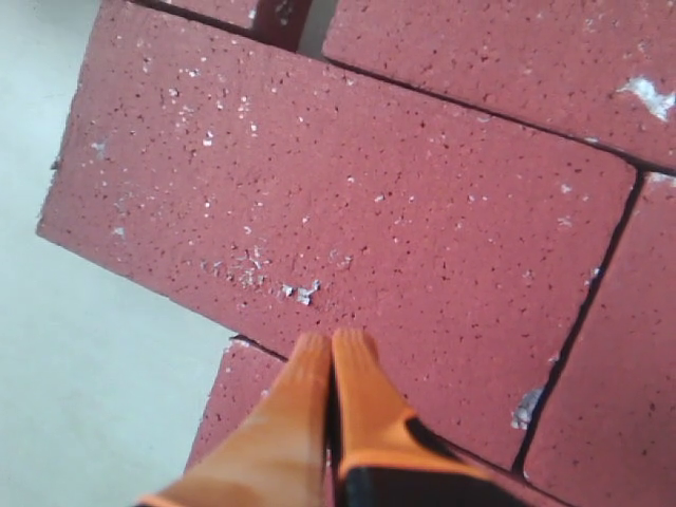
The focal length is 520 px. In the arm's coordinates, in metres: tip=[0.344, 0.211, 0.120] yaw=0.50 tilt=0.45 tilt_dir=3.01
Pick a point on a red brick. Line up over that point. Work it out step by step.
Red brick: pixel (451, 227)
Going straight down, the gripper lands at: (412, 295)
Error right in the picture ≈ 0.013 m
Error up in the picture ≈ 0.026 m
Picture right, in the arm's axes = (cos(yaw), sin(yaw)) = (cos(0.50), sin(0.50)) = (0.878, 0.479)
Picture up, in the arm's axes = (-sin(yaw), cos(yaw)) = (-0.479, 0.878)
Move = error right * picture right + error up * picture up = 0.013 * (0.878, 0.479) + 0.026 * (-0.479, 0.878) = (-0.001, 0.029) m
New position = tip + move = (0.344, 0.211) + (-0.001, 0.029) = (0.343, 0.240) m
Length of the move = sqrt((-0.001)^2 + 0.029^2) = 0.029 m
Lined up before the move (within 0.02 m)? 0.029 >= 0.02, so no
